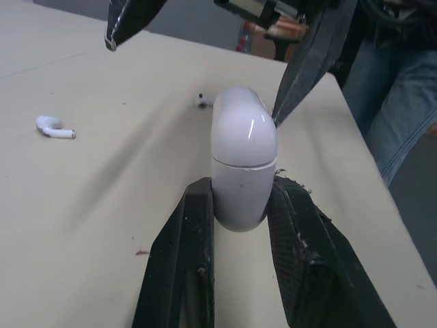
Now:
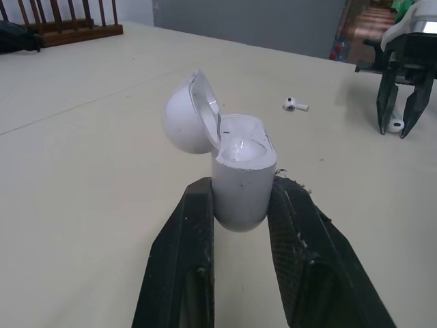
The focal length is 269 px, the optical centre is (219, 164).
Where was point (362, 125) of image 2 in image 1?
hidden
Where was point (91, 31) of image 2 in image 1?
out of view
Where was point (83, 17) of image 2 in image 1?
out of view
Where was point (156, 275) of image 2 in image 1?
on the gripper
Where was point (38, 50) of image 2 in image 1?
out of view
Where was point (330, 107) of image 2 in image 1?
hidden
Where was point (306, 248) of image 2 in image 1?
on the gripper
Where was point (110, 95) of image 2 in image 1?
out of view
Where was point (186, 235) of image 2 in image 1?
on the gripper
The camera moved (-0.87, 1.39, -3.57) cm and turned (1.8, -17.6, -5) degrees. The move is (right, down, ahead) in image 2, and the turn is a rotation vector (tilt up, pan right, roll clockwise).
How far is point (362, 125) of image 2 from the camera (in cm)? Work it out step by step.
Match in image 1: hidden, so can't triangulate
Depth by eye ≈ 30.5 cm
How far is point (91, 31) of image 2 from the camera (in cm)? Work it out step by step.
Match in image 1: out of view, so can't triangulate
Depth by eye ≈ 57.9 cm
